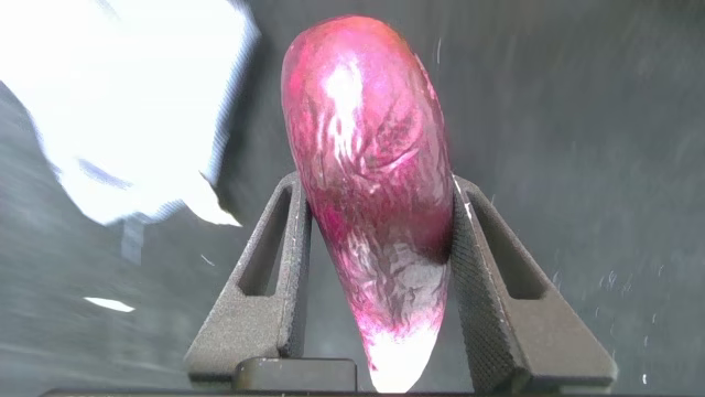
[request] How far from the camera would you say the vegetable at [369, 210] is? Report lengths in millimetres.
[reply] 97 millimetres
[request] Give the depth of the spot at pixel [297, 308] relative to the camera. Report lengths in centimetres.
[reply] 8.4 centimetres
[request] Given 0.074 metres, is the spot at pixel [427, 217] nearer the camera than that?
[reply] Nope
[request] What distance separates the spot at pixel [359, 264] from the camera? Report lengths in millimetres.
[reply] 109 millimetres
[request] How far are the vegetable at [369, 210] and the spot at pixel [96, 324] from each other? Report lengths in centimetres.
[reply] 23.9 centimetres
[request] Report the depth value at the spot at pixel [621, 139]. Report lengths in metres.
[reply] 0.204 metres
